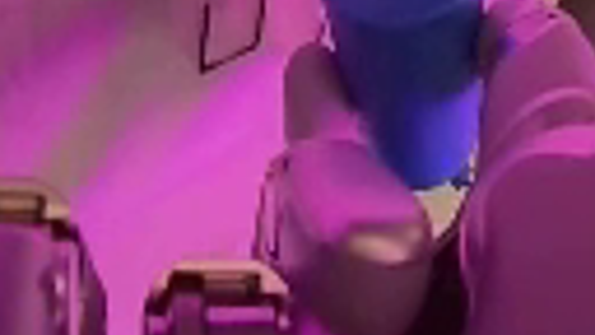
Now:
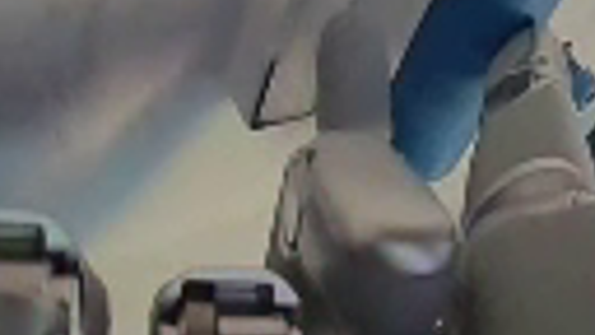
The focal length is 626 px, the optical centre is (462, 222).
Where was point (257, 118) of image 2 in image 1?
[205, 61]
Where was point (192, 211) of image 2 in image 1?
[160, 162]
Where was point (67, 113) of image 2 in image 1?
[32, 97]
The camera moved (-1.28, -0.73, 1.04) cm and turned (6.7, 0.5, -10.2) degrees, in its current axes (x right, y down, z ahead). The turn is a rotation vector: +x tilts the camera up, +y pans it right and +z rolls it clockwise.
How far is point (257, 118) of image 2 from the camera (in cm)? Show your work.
Same point in image 1: (205, 61)
Lens distortion: too large to triangulate
Depth by eye ≈ 13.1 cm
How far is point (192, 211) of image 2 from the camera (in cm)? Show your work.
Same point in image 1: (160, 162)
Lens distortion: too large to triangulate
Depth by eye ≈ 15.8 cm
